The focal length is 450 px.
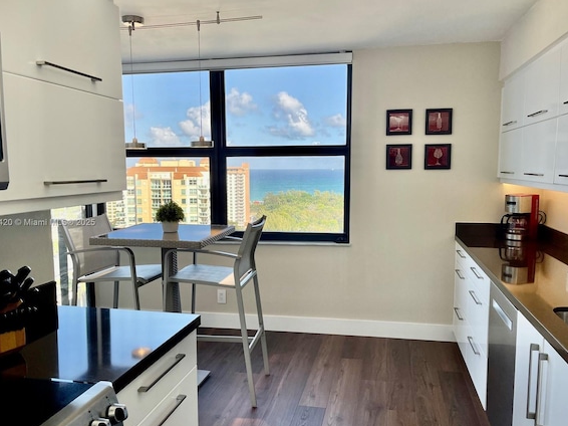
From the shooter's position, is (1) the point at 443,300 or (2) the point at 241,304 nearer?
(2) the point at 241,304

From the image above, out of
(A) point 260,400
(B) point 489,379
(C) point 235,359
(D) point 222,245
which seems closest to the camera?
(B) point 489,379

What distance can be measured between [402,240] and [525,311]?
2.04 meters

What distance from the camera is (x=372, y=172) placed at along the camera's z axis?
12.3ft

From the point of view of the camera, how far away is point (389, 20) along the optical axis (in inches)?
119

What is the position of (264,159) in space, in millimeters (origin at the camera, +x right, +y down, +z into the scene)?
(-172, -471, 4009)

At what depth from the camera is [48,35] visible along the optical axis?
137cm

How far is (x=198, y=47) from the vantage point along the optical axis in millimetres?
3666

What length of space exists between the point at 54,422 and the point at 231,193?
126 inches

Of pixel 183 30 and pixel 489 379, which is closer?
pixel 489 379

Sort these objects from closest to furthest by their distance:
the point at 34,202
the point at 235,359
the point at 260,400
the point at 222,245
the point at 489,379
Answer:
the point at 34,202 → the point at 489,379 → the point at 260,400 → the point at 235,359 → the point at 222,245

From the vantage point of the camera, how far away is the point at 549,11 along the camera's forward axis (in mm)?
2461

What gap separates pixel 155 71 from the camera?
4.06 m

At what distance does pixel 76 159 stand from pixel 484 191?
10.1 ft

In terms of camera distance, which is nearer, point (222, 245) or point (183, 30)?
point (183, 30)

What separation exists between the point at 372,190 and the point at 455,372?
1.52m

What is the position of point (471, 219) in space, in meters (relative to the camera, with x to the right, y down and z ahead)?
(1.50, 0.05, 3.63)

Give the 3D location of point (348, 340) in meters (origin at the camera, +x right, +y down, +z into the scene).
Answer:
(0.55, 1.07, 3.81)

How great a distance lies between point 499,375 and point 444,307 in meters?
1.62

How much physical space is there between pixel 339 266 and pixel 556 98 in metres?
2.08

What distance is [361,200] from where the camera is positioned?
3.80 m

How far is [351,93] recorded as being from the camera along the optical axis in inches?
148

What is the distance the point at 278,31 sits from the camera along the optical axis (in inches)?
128
